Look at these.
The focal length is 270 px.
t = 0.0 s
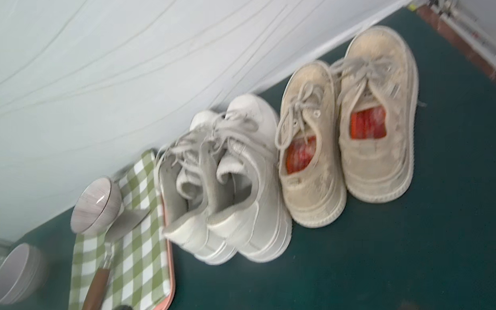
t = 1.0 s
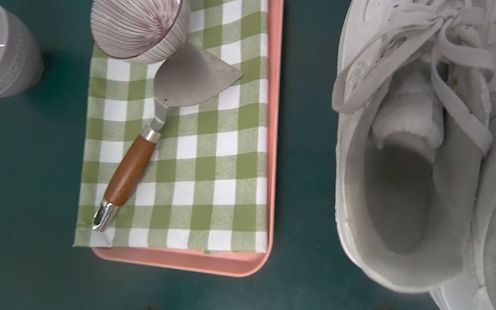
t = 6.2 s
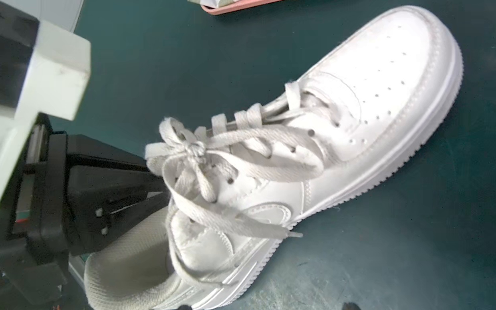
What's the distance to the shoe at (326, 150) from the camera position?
0.163 m
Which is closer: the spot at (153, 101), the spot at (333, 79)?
the spot at (333, 79)
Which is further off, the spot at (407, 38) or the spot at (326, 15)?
the spot at (326, 15)
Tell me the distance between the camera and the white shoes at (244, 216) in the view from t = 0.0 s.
0.296 m
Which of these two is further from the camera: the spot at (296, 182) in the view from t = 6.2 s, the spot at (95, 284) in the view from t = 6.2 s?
the spot at (95, 284) in the view from t = 6.2 s
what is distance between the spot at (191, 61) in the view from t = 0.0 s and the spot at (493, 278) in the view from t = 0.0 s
0.496 m
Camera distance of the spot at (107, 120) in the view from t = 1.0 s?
0.336 m
